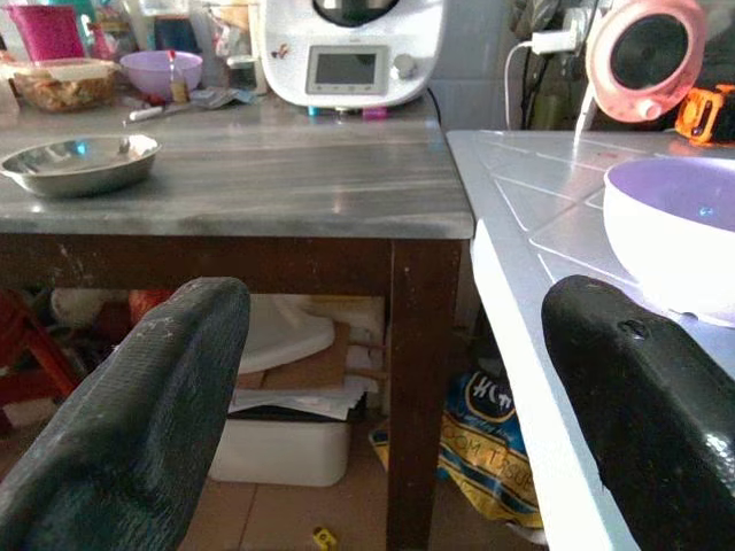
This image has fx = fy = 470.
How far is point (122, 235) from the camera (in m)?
0.449
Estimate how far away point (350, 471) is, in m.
1.005
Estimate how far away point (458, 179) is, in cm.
47.0
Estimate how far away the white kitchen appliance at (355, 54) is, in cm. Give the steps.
Actual size ≈ 27.6 cm
Edges: (263, 54), (438, 54)
Size in pixels = 438 - 263 = 175 px
Distance = focal length · actual size / size in pixels = 470 · 27.6 / 175 = 74.1 cm
